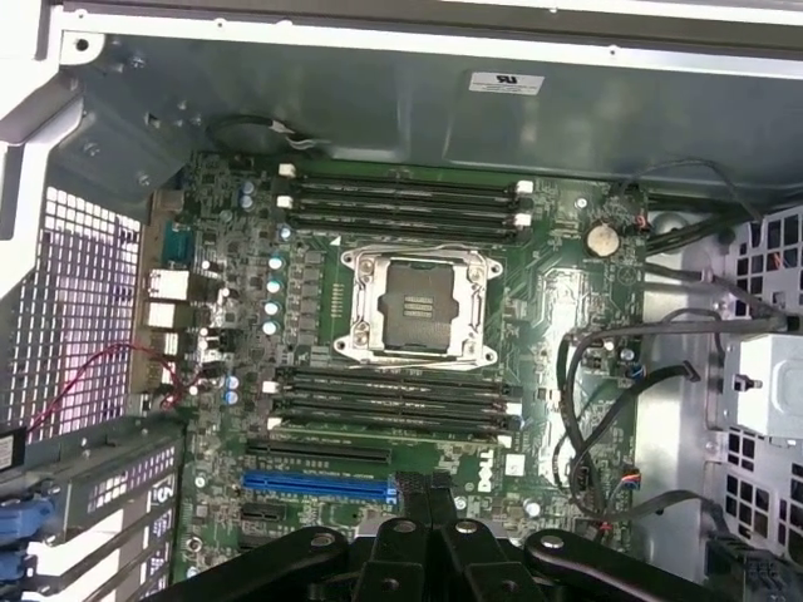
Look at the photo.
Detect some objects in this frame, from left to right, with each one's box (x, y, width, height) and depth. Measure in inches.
red wire: [28, 342, 156, 91]; 8.4 in
green motherboard: [161, 154, 485, 427]; 12.4 in
black RAM slot: [237, 533, 37, 20]; 12.2 in
black RAM slot: [241, 502, 46, 20]; 12.2 in
blue PCIe slot: [242, 470, 154, 34]; 12.2 in
black RAM slot: [246, 439, 145, 25]; 12.2 in
black RAM slot: [282, 394, 224, 26]; 12.3 in
black RAM slot: [286, 383, 220, 26]; 12.3 in
black RAM slot: [296, 174, 218, 25]; 12.6 in
silver CPU socket: [334, 245, 169, 126]; 12.4 in

